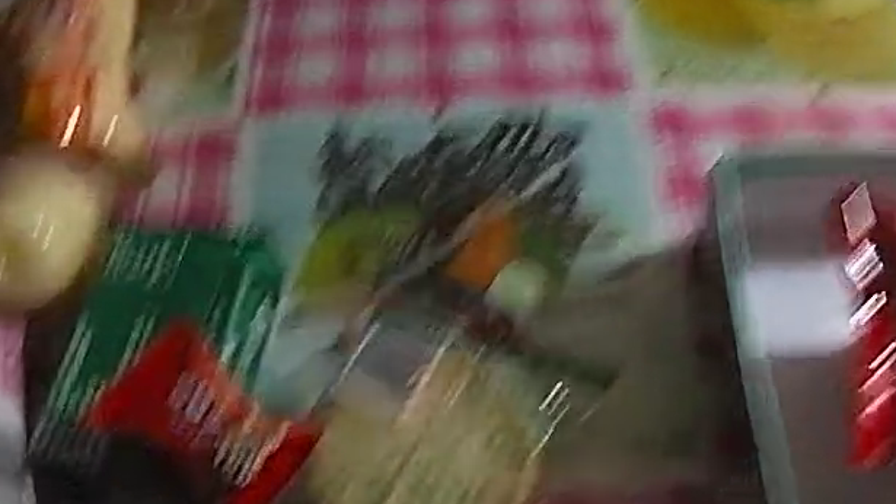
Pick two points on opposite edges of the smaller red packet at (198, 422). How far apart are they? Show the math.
Physical size ≈ 4.1 cm
Edge pixels: (128, 364), (281, 490)
Apparent size = √((281 − 128)² + (490 − 364)²) = 198 px
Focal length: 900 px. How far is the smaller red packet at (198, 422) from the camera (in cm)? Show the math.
Distance = focal length × physical size / apparent size = 900 × 4.1 / 198 = 18.6 cm
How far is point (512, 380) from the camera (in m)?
0.195
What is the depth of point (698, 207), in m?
0.236
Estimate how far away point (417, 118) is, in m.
0.260
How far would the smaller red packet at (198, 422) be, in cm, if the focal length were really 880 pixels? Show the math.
Distance = focal length × physical size / apparent size = 880 × 4.1 / 198 = 18.2 cm
